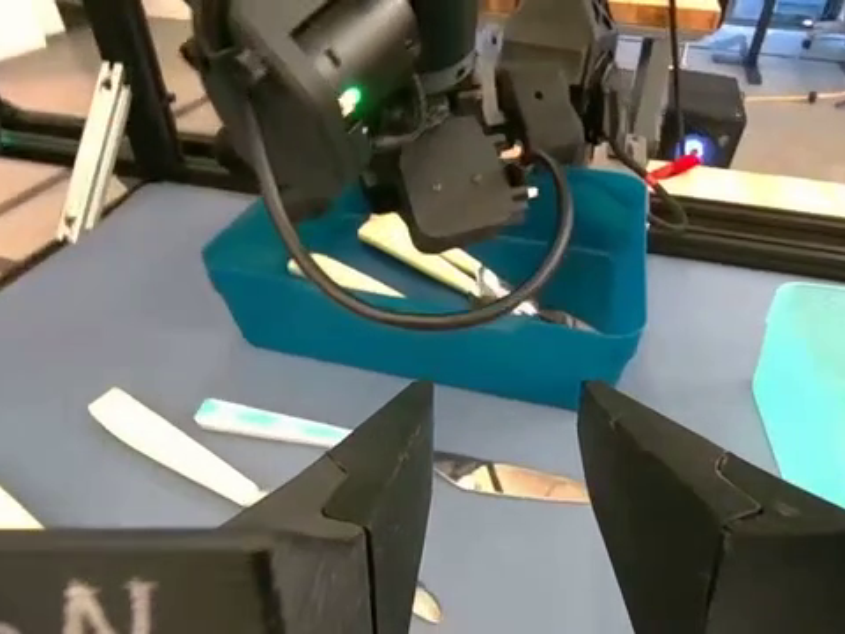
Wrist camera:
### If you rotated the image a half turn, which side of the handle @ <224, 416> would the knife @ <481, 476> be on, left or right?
left

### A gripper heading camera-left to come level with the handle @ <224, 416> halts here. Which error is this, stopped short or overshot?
stopped short

